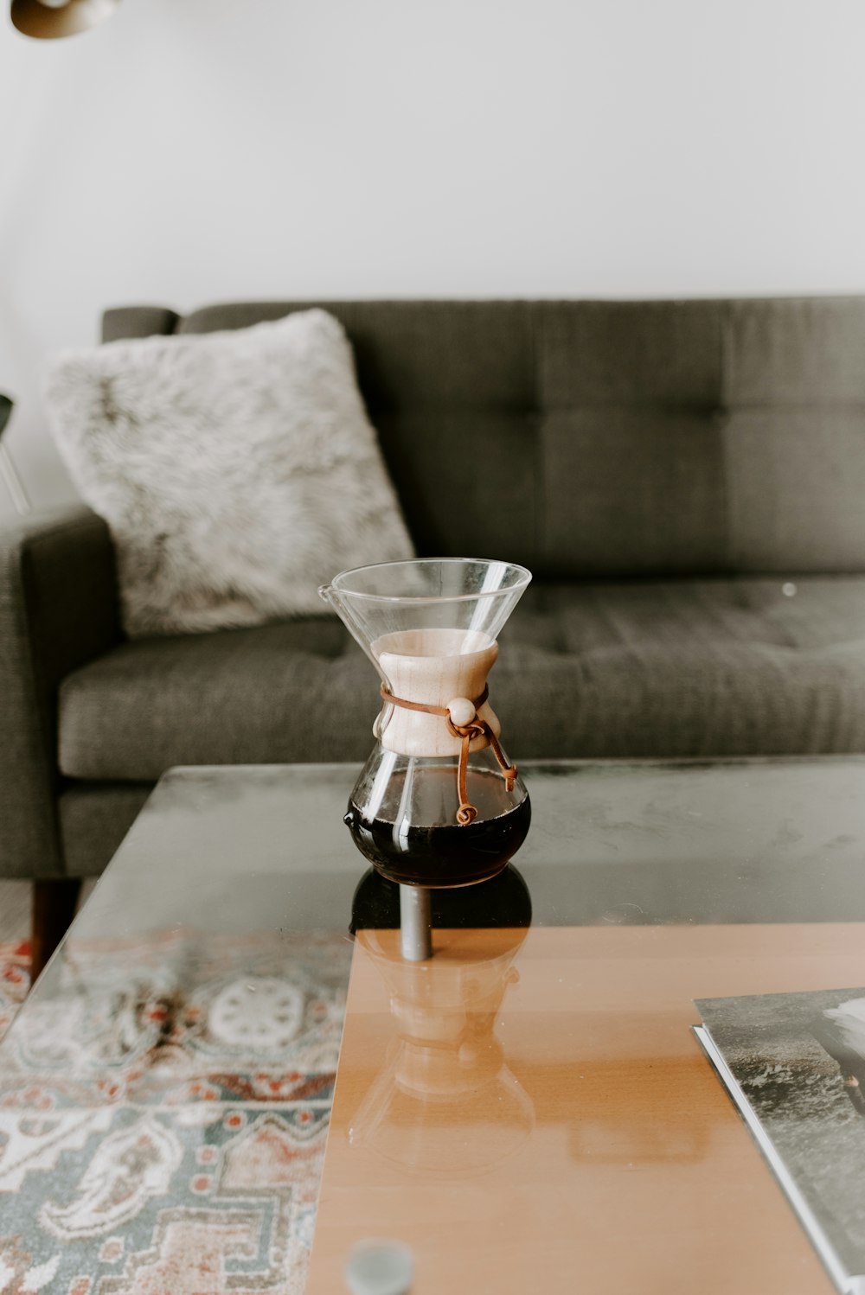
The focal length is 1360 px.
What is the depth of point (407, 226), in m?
2.34
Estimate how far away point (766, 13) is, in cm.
224.7
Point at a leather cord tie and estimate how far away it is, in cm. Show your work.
Location: (464, 748)
Opposite edges: (382, 684), (509, 790)
Size in the image = √((509 - 382)² + (790 - 684)²) = 165 px
Actual size ≈ 11.0 cm
Depth = focal length · actual size / size in the image = 1360 · 11.0 / 165 = 90.7 cm
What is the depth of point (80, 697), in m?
1.56
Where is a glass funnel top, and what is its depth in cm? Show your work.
Location: (427, 600)
Opposite edges: (329, 602), (523, 590)
Size in the image = √((523 - 329)² + (602 - 590)²) = 194 px
Actual size ≈ 13.3 cm
Depth = focal length · actual size / size in the image = 1360 · 13.3 / 194 = 93.2 cm
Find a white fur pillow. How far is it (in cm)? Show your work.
Location: (228, 470)
Opposite edges: (49, 387), (412, 556)
Size in the image = √((412 - 49)² + (556 - 387)²) = 400 px
Actual size ≈ 52.2 cm
Depth = focal length · actual size / size in the image = 1360 · 52.2 / 400 = 177.5 cm
